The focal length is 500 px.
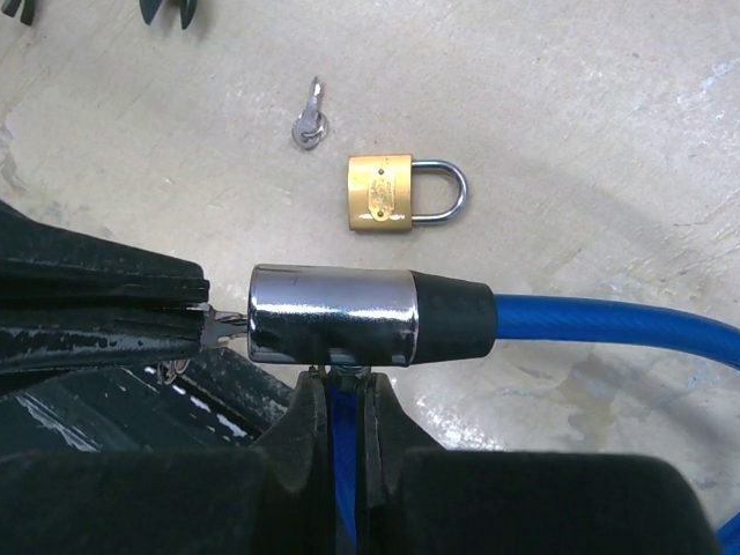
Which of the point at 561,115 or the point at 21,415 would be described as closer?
the point at 561,115

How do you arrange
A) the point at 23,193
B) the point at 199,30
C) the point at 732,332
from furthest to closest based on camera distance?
the point at 23,193 > the point at 199,30 > the point at 732,332

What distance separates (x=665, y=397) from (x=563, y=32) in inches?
7.03

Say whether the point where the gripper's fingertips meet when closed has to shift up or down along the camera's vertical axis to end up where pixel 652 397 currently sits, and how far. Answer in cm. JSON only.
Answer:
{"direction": "down", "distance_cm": 2.9}

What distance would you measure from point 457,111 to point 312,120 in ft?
0.235

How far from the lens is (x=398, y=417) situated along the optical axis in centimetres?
9.9

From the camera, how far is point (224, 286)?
0.273 m

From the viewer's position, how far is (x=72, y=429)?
0.951ft

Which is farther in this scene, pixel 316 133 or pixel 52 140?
pixel 52 140

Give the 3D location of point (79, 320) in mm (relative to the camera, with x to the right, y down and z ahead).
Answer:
(-53, 8, 89)

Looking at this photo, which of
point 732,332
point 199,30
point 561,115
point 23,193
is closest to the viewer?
point 732,332

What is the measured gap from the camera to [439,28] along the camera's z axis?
0.801 feet

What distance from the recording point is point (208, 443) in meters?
0.278

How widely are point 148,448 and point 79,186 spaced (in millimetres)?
156

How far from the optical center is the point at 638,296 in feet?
0.787

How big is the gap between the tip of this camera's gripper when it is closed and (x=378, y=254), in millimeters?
118

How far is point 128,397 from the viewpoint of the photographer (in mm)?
285

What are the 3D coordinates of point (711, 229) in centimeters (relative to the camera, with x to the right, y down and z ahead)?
(15.6, -2.2, 23.3)

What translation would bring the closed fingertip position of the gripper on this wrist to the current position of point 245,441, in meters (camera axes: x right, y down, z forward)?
(-0.063, 0.063, 0.128)

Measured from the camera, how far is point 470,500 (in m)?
0.032

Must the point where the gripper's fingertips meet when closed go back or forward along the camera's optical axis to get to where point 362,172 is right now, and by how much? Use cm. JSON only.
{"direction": "forward", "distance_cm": 9.6}

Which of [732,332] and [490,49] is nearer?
[732,332]

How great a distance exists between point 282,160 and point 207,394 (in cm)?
13.7

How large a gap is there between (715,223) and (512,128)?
10.1 centimetres

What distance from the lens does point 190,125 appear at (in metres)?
0.269

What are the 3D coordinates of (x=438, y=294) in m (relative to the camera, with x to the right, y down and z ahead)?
(0.016, 0.004, 0.120)

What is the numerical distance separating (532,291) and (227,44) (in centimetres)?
20.2
